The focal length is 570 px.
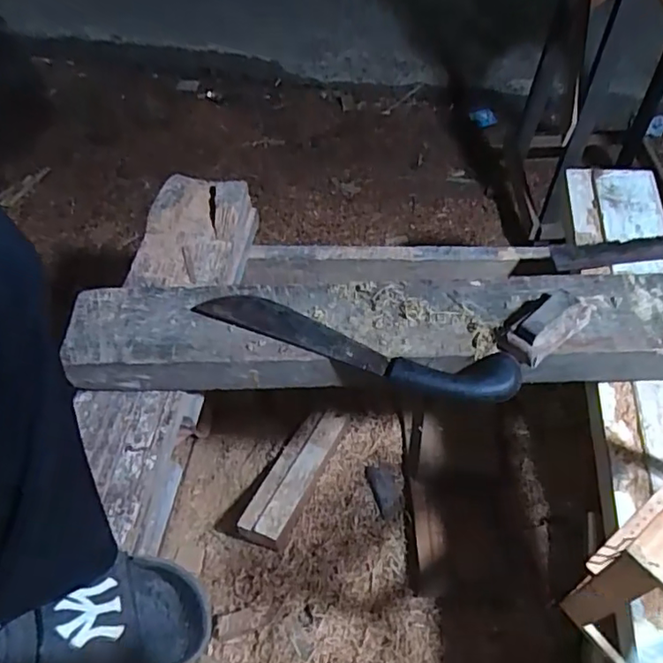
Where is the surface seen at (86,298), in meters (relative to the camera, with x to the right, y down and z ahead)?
(-0.292, -0.038, 0.700)

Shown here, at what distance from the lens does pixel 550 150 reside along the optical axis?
186.1 centimetres

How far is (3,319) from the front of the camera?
295 mm

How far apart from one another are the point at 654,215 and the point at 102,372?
0.82 m

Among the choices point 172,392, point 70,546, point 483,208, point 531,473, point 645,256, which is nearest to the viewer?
point 70,546

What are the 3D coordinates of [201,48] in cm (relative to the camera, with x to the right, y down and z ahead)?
(-44.9, -98.2, 205.5)

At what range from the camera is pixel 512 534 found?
3.152ft

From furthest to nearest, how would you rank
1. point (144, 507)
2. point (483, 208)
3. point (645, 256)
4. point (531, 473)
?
point (483, 208)
point (531, 473)
point (645, 256)
point (144, 507)

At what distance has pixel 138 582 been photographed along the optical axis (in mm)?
553

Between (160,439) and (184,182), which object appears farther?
(184,182)

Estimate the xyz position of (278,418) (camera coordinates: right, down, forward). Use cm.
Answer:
(-11.4, 19.1, 124.6)

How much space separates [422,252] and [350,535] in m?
0.52

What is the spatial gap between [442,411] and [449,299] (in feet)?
1.79

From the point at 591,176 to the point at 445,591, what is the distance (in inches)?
28.29

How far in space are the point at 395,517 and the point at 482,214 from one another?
3.573ft

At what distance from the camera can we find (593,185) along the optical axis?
91.4 centimetres

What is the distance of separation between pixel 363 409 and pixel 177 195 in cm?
56.9

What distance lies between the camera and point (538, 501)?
103.4 cm

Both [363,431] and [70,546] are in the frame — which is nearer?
[70,546]

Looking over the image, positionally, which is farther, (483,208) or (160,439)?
(483,208)

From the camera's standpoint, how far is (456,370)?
632 mm

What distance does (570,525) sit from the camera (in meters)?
0.99

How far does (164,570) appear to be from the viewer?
1.884 feet
